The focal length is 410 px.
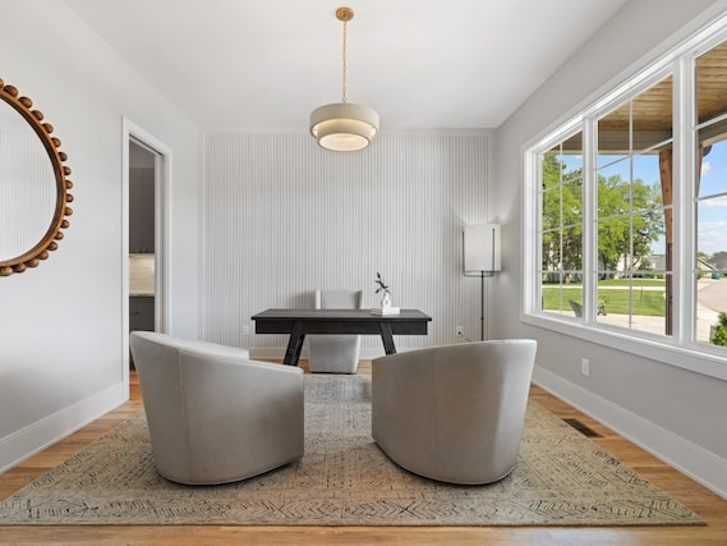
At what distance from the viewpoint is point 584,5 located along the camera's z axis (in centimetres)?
254

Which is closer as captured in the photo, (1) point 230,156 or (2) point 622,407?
(2) point 622,407

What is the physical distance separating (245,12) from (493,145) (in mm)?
3123

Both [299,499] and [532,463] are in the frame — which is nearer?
[299,499]

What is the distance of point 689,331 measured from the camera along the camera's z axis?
7.19ft

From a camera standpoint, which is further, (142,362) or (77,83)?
(77,83)

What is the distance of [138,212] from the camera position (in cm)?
442

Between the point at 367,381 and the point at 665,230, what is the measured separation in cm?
246

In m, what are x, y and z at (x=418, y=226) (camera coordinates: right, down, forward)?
(0.62, -0.52, 4.70)

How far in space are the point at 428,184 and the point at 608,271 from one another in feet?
7.53

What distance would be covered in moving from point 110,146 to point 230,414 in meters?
2.24

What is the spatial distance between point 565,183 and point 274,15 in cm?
256

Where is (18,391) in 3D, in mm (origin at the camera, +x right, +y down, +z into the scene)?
(-1792, 617, 2058)

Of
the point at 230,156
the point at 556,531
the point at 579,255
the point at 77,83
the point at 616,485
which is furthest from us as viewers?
the point at 230,156

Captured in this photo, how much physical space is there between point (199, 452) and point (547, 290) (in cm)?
315

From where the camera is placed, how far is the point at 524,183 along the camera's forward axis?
157 inches

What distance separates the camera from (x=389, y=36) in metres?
2.80

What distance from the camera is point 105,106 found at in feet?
9.24

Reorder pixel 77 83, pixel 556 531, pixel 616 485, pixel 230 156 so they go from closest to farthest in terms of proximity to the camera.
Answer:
1. pixel 556 531
2. pixel 616 485
3. pixel 77 83
4. pixel 230 156

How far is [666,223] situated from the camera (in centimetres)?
237

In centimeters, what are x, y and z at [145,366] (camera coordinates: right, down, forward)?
(-96, 41, 176)

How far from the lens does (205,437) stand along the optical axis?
1723 mm

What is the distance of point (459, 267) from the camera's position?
474 centimetres
